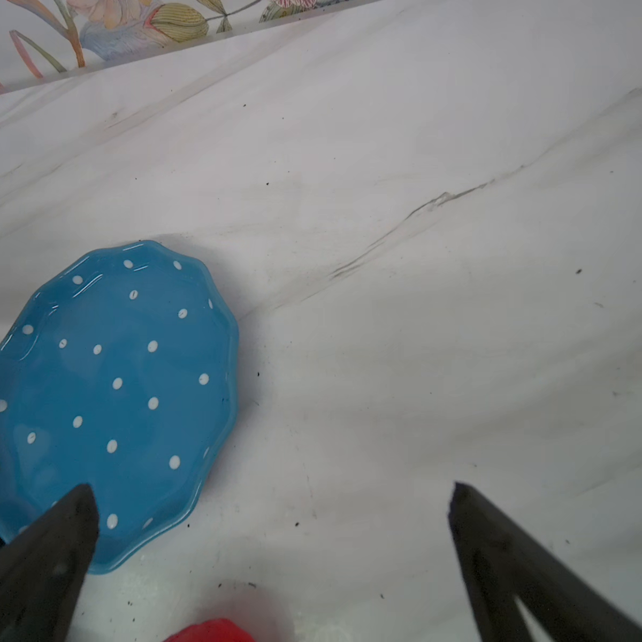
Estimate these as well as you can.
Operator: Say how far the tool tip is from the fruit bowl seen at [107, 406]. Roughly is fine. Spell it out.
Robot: one hundred eighty-five millimetres
